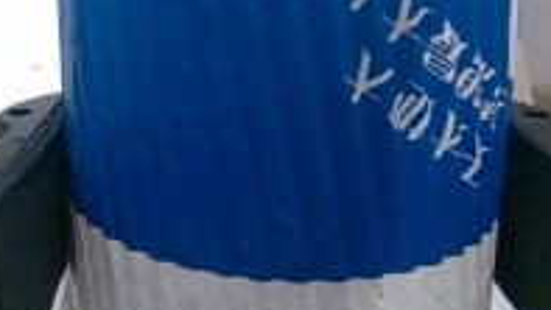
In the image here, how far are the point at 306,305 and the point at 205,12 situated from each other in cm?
3.6

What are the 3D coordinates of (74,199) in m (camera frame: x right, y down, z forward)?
(-0.028, 0.006, 0.083)

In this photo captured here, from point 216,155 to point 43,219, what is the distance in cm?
3.2

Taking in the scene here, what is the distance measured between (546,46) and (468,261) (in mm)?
1104

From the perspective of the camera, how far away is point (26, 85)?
0.782ft

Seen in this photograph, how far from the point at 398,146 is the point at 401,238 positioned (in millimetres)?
11

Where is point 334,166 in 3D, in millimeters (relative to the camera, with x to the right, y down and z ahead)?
(6, 1, 68)

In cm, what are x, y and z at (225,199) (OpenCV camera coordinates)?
(-0.6, 0.5, 6.9)

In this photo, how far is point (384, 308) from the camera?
0.075 m

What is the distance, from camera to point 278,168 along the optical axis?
68mm

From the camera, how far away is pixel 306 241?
70 millimetres

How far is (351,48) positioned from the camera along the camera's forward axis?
2.53 inches

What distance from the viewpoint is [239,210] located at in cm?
6.9

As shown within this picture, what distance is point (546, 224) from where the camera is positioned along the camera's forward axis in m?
0.089

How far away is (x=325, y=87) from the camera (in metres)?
0.065

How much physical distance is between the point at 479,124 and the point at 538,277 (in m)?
0.031

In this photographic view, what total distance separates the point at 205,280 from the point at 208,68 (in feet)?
0.083

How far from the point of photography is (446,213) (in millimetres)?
75
